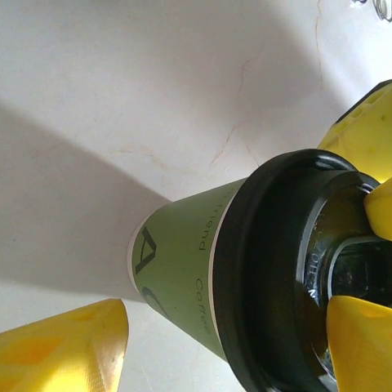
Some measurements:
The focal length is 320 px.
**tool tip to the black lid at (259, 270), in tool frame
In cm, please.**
1.0 cm right; 1.6 cm up; 0.1 cm forward

